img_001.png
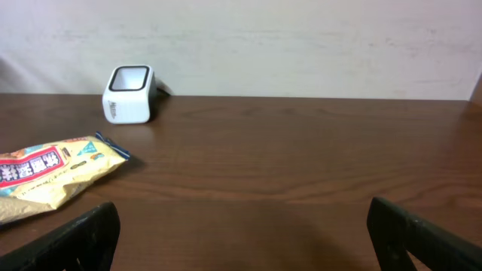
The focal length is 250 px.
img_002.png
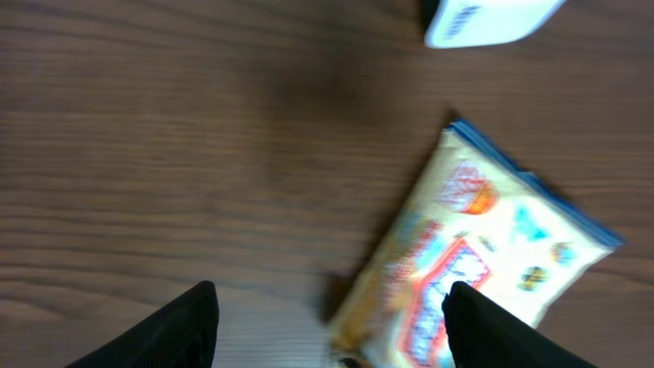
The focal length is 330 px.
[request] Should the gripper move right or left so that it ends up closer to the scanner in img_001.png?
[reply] left
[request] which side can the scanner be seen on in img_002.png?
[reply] right
